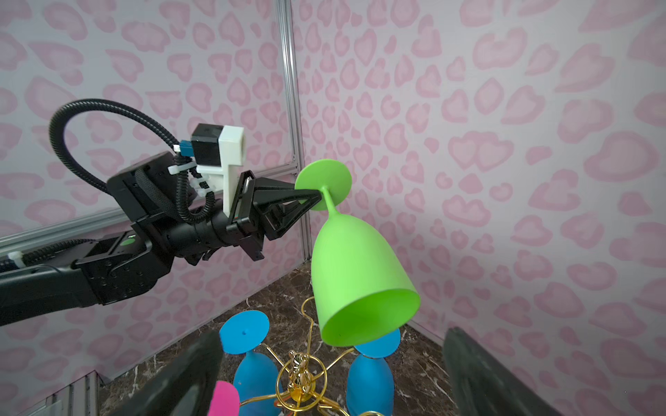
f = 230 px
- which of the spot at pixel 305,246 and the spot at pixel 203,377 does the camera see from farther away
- the spot at pixel 305,246
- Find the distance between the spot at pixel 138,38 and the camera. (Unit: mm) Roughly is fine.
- roughly 543 millimeters
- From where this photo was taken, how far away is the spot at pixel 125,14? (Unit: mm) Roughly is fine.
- roughly 520 millimeters
